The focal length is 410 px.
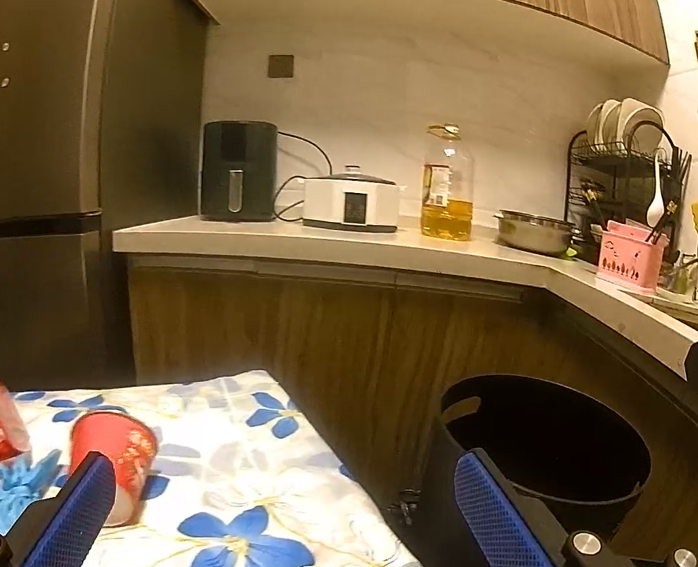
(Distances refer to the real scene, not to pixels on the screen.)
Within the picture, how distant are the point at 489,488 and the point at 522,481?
431 millimetres

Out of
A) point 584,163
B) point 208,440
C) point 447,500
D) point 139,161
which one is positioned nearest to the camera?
point 447,500

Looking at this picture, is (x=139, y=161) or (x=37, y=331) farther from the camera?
(x=139, y=161)

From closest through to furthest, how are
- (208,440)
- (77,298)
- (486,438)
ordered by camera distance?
(208,440) → (486,438) → (77,298)

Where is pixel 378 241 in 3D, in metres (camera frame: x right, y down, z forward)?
(0.063, -0.088, 0.869)

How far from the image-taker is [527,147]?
1340 mm

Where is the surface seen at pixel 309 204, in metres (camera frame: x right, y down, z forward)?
(-0.103, -0.218, 1.125)

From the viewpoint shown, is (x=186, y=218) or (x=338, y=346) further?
(x=186, y=218)

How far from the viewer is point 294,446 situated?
1.328ft

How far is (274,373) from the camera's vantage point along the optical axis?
91.9cm

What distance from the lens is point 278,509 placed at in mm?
303

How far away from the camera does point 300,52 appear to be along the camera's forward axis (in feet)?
4.203

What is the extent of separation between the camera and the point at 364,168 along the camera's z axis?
1356mm

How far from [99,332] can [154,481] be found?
2.066ft

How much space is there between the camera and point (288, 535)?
27.1 centimetres

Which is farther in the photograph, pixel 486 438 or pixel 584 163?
pixel 584 163

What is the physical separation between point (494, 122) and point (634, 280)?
31.26 inches

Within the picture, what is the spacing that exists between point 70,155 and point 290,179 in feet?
2.255

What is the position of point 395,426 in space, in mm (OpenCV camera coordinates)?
(116, 336, 948)

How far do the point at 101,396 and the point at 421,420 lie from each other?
0.724 metres

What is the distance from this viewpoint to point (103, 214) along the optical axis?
2.605 ft

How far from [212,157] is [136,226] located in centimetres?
30.9

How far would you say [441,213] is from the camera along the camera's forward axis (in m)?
1.173
